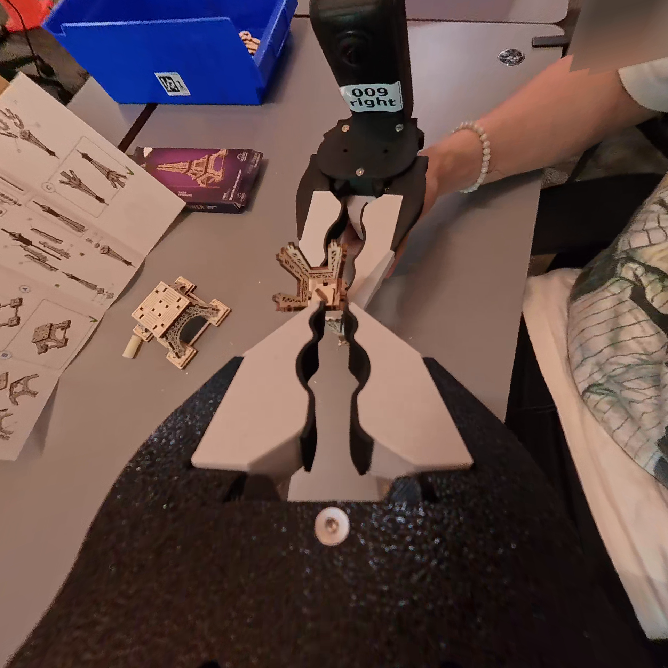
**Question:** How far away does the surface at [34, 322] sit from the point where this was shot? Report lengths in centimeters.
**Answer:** About 29.6cm.

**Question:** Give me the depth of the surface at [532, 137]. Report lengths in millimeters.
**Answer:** 288mm from the camera.

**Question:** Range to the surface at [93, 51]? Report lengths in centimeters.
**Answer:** Approximately 39.5cm.

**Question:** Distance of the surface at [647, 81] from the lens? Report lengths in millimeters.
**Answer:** Approximately 252mm.

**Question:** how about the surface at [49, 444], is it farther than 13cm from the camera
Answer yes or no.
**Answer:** Yes.

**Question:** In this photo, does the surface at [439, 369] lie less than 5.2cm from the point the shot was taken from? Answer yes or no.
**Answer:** No.

